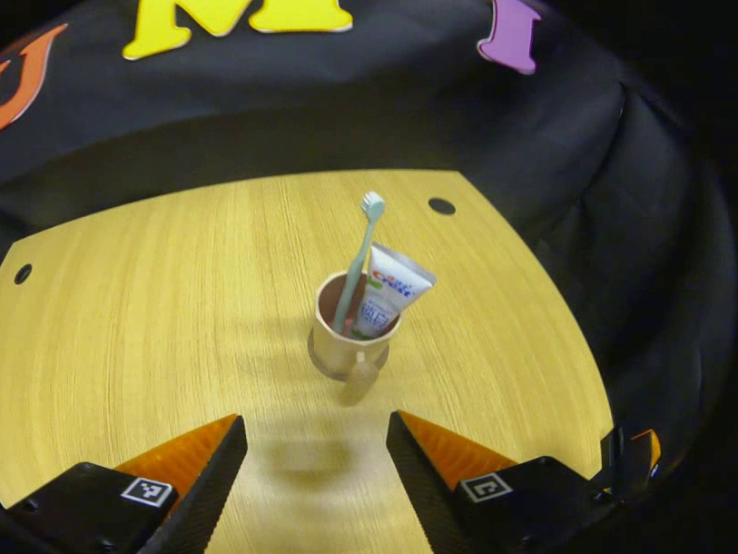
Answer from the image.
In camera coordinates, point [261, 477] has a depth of 7.5 inches.
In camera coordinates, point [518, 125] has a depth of 14.9 inches.
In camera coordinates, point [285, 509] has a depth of 6.9 inches.
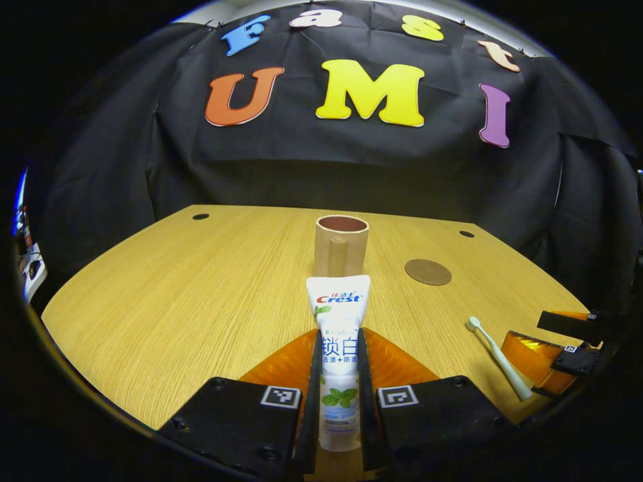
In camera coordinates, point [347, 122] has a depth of 21.7 inches.
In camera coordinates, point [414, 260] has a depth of 15.1 inches.
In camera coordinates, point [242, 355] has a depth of 7.4 inches.
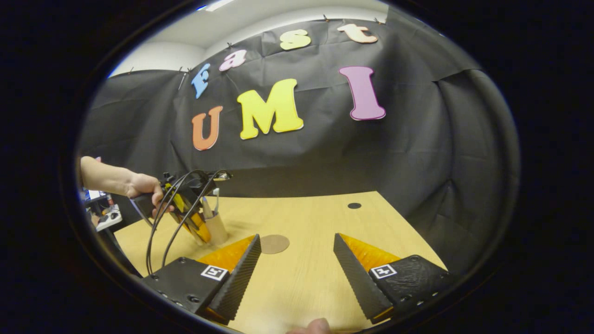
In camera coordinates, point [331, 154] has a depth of 24.7 inches.
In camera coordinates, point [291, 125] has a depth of 25.6 inches.
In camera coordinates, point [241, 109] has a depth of 28.4 inches.
